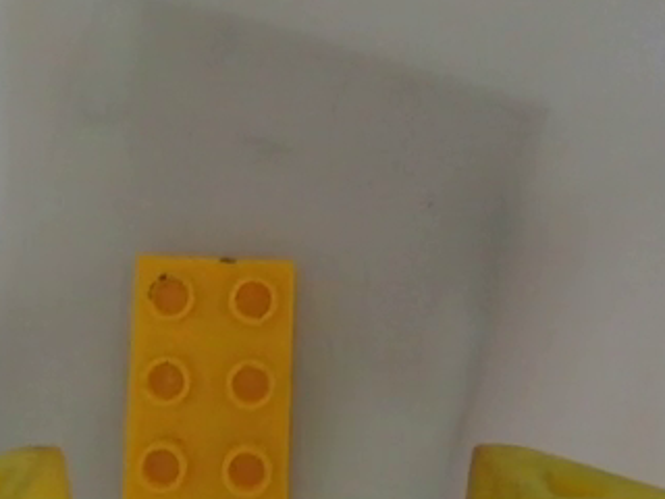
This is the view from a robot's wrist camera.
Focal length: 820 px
Input: Would turning the camera left swing it toward or away from the white tray seen at column 560, row 109?
Output: away from
Input: If you stood where the camera is, facing the same way, which way, right or left, would you turn your head to look straight at the white tray seen at column 560, row 109?
Output: right
